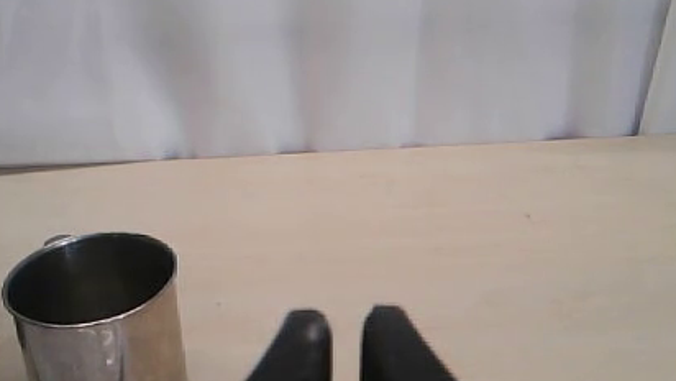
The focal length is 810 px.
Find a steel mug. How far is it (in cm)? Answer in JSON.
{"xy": [92, 301], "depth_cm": 44.2}
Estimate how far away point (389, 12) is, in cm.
67.5
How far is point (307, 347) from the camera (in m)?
0.10
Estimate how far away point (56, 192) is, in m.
0.67
